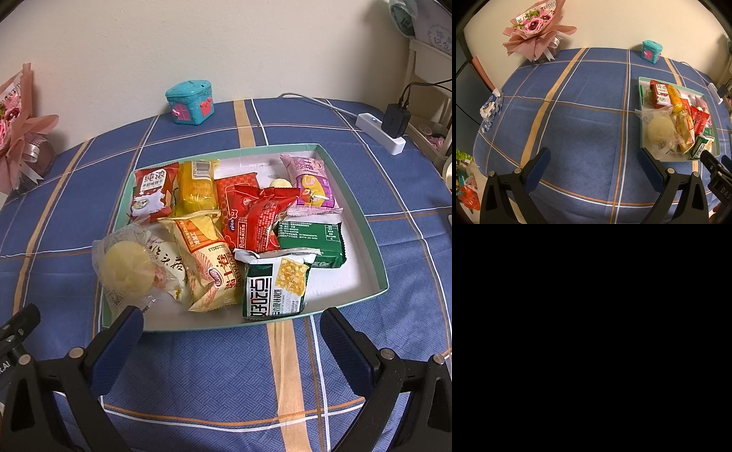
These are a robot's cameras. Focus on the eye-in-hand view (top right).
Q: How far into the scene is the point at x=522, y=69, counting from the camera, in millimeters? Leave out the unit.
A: 456
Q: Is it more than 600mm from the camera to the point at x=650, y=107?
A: Nope.
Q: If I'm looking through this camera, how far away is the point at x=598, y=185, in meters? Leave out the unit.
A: 0.174
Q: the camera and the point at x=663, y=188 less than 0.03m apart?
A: Nope.
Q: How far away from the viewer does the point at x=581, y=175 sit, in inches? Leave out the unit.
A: 7.4
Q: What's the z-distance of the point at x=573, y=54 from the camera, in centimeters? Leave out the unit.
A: 43.8
